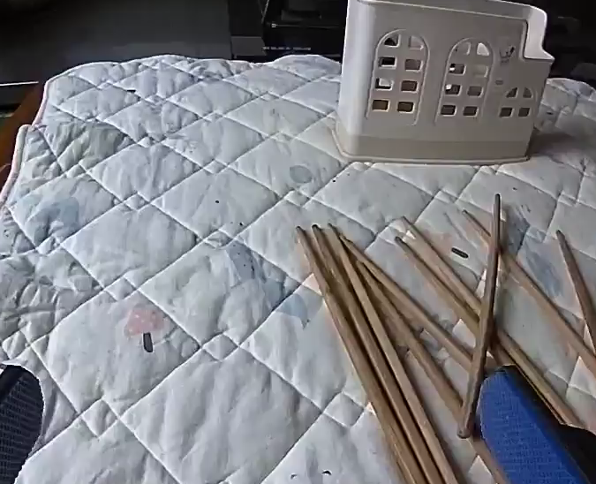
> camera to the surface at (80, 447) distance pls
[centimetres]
approx. 24 centimetres
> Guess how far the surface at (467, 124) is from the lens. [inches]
approx. 18 inches
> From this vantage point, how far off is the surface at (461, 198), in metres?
approx. 0.44 metres
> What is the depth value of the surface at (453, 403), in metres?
approx. 0.27 metres
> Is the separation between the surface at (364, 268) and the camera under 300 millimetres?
nope
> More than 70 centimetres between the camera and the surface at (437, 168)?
nope
